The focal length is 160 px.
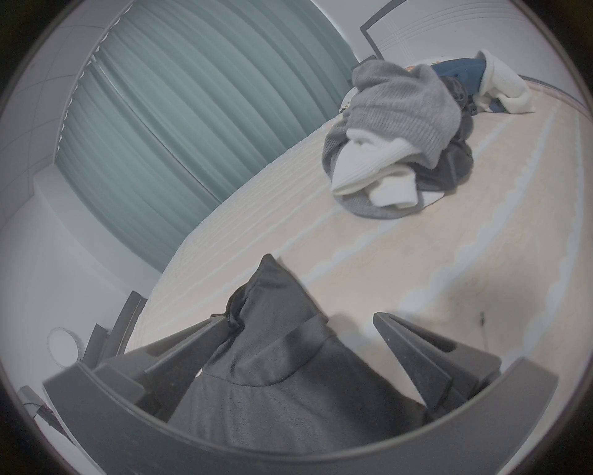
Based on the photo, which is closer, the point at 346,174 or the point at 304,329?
the point at 304,329

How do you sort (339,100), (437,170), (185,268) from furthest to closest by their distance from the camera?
(339,100), (185,268), (437,170)

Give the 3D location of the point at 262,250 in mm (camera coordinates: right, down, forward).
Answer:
(-57, 22, 266)

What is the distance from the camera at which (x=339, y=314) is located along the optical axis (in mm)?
122

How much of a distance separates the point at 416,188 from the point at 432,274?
0.086 metres

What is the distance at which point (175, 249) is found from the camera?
5.584ft

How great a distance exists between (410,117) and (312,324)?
0.174 metres

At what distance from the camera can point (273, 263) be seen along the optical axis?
0.661 ft

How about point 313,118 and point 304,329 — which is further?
point 313,118

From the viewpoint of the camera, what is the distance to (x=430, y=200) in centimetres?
12.7

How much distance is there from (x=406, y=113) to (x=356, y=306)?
157 millimetres

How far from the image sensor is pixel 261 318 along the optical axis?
16.1 centimetres

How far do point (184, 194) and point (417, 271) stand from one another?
1.785m

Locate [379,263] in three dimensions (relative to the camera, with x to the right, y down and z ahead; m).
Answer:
(0.073, 0.023, 0.131)

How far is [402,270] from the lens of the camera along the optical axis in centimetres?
11.4

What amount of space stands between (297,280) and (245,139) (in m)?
1.367

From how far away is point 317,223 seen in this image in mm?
223

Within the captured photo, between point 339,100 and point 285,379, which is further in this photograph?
point 339,100

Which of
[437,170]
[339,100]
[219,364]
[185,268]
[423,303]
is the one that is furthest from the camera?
[339,100]

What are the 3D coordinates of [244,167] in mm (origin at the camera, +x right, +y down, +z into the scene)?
(-446, -601, 1285)

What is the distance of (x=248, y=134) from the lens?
3.743 feet

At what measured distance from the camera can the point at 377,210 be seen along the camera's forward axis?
15.4 cm

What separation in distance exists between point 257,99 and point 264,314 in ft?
4.763
